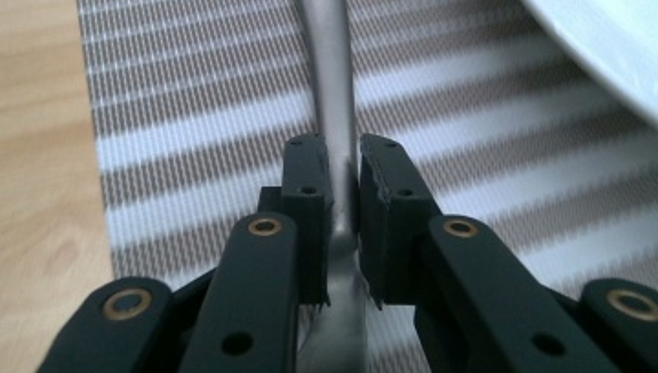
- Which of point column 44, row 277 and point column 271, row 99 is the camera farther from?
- Point column 271, row 99.
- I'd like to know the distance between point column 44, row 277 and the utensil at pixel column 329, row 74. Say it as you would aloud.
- Nine centimetres.
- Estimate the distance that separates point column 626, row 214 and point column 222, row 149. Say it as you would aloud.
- Twelve centimetres.
